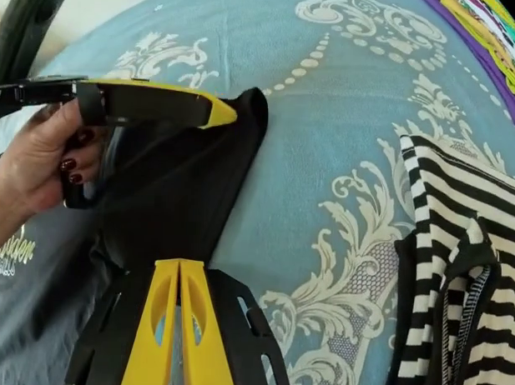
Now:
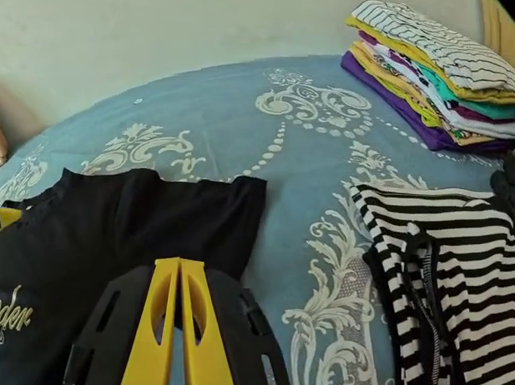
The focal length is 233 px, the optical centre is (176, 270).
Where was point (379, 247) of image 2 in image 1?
[420, 239]
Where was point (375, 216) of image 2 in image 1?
[427, 189]
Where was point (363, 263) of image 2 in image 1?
[393, 253]
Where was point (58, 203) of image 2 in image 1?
hidden
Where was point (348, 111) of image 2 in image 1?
[417, 37]
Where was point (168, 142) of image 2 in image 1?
[180, 52]
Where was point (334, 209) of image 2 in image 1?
[373, 162]
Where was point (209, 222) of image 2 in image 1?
[201, 157]
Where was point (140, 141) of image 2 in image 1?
[151, 53]
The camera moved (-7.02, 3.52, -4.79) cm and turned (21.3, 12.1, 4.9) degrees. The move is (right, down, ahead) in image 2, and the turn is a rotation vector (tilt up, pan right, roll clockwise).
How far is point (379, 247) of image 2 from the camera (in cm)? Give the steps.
Same point in image 1: (420, 239)
Lens distortion: too large to triangulate
Depth ≈ 18.2 cm
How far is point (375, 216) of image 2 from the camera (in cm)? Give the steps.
Same point in image 1: (427, 189)
Lens distortion: too large to triangulate
Depth ≈ 19.3 cm
